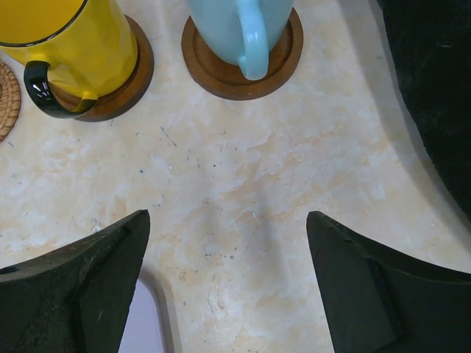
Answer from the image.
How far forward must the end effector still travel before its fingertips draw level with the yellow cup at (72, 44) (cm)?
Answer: 10.8 centimeters forward.
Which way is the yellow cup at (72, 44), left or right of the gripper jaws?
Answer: My answer: left.
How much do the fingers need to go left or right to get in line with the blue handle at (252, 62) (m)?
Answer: For the blue handle at (252, 62): 0.014 meters to the right.
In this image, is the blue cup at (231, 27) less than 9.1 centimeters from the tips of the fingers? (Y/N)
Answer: N.
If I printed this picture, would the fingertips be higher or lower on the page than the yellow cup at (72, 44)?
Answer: The fingertips are lower in the picture.
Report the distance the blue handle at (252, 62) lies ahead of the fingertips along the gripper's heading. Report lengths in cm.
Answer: Around 7.6 centimeters to go.
